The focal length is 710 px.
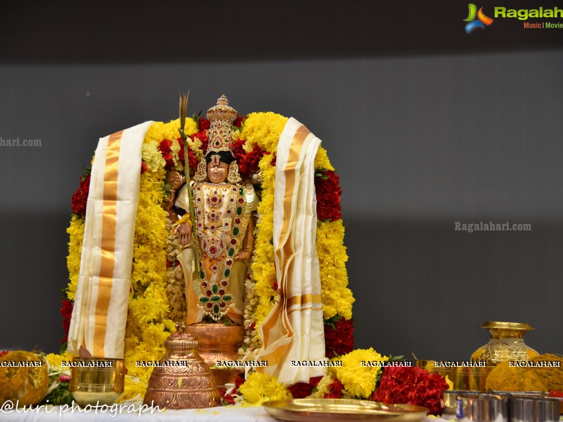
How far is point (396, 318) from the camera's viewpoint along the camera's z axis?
16.7 ft

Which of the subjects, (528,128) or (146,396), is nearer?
(146,396)

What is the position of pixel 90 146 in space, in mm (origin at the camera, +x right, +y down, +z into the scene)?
(-1451, -490, 5357)

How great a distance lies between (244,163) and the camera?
13.9 ft

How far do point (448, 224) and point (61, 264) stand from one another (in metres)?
2.85

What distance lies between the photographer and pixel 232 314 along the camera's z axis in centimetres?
413

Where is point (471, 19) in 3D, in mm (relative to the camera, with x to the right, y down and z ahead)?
(1366, -1383, 5100)

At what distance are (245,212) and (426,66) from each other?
1926 mm

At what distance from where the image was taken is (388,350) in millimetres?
5071

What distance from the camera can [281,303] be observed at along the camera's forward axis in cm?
386

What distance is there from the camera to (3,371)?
10.6 feet

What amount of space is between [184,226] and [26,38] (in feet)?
7.61

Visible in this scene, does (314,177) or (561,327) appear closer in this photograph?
(314,177)

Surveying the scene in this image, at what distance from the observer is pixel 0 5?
538 centimetres

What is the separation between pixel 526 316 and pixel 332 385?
77.8 inches

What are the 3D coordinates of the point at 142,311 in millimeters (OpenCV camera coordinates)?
(-803, 579, 4070)

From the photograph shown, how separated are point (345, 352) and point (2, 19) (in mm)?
3661

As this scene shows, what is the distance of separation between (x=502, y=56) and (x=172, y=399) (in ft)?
11.1

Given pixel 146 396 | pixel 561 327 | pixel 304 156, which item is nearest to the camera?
pixel 146 396

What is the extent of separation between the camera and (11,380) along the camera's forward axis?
322 cm

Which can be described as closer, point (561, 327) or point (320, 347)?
point (320, 347)

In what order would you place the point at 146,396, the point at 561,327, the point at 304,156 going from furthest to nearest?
the point at 561,327 → the point at 304,156 → the point at 146,396

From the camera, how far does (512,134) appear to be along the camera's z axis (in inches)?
198
